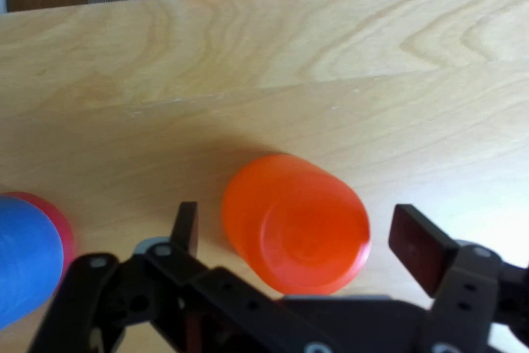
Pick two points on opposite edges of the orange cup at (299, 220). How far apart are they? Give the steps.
Actual size ~ 5.6 cm
Edge pixels: (250, 267), (342, 181)
Apparent size = sqrt((342 - 250)**2 + (267 - 181)**2) = 126 px
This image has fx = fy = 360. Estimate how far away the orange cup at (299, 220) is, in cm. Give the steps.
Distance from the camera = focal length * actual size / apparent size = 360 * 5.6 / 126 = 16.0 cm
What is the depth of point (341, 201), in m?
0.15
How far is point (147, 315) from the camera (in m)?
0.12
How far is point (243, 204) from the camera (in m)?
0.18
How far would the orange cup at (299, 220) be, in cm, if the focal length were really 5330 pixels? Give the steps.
Distance from the camera = focal length * actual size / apparent size = 5330 * 5.6 / 126 = 236.9 cm
